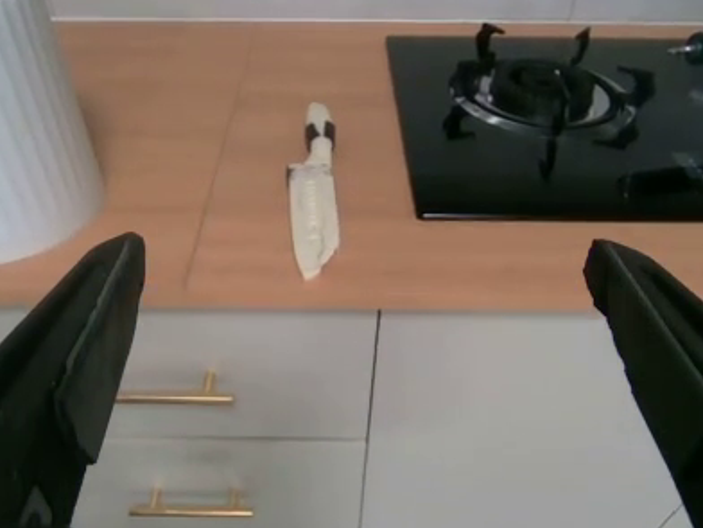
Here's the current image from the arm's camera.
Question: Estimate the true distance between pixel (x=51, y=126) and pixel (x=540, y=6).
Answer: ~0.734 m

Question: What depth does the camera see pixel (x=8, y=51) at?
Answer: ~0.391 m

Question: Tell me the distance from the viewpoint to pixel (x=20, y=228).
Answer: ~0.451 m

Question: For the log: distance between pixel (x=438, y=288) and pixel (x=391, y=475)?
Answer: ~0.316 m

